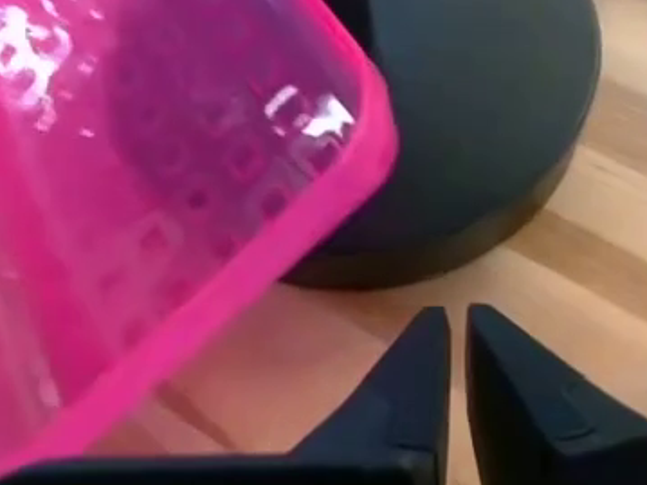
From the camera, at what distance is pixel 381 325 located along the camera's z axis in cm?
17.0

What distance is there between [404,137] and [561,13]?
2.68 inches

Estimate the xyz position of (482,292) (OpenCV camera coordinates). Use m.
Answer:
(0.047, 0.015, 0.168)

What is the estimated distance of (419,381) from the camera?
0.073 meters

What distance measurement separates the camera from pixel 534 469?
0.059 meters

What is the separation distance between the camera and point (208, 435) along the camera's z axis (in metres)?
0.166

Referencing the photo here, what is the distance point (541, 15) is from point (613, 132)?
0.149 ft

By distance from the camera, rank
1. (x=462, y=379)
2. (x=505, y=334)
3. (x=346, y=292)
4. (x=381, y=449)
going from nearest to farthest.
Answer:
1. (x=381, y=449)
2. (x=505, y=334)
3. (x=462, y=379)
4. (x=346, y=292)

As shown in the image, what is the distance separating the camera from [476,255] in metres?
0.168

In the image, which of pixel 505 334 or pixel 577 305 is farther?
pixel 577 305

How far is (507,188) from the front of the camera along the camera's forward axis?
15.3 cm

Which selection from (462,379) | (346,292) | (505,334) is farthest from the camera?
(346,292)

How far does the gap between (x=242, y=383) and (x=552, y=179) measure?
0.106m

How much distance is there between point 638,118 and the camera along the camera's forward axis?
183 mm

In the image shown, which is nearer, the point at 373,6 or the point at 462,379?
the point at 462,379

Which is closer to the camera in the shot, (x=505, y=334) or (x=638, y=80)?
(x=505, y=334)

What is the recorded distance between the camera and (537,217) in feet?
0.575

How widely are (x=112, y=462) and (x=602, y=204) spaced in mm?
170

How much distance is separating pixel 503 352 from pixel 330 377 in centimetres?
9.3

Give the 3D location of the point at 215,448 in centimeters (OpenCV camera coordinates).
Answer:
(-2.9, 5.6, 16.5)

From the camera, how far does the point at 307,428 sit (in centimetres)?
16.2

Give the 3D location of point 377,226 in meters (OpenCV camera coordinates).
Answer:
(0.015, -0.004, 0.155)

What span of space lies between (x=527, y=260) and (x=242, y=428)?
9.5cm
